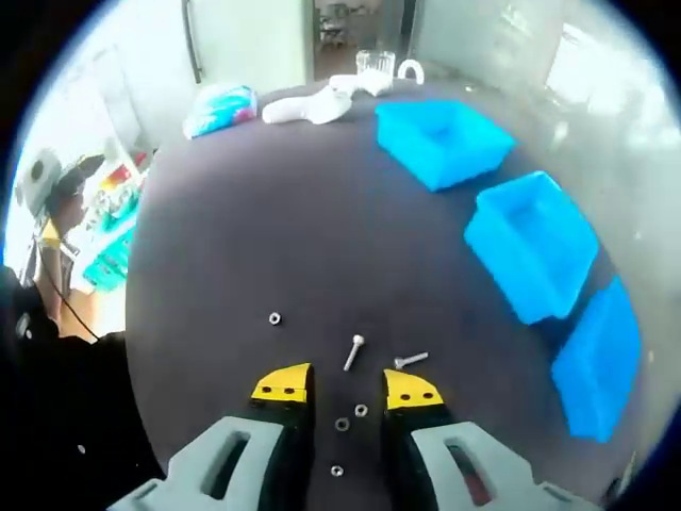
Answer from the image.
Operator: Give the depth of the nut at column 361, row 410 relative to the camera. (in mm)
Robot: 130 mm.
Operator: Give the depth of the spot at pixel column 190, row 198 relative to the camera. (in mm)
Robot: 216 mm.
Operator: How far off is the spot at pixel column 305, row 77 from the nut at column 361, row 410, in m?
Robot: 1.673 m.
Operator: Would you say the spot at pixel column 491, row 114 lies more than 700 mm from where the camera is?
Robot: Nope.
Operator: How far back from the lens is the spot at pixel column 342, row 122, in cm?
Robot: 29.1 cm.
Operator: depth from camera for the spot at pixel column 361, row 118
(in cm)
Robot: 30.1 cm.
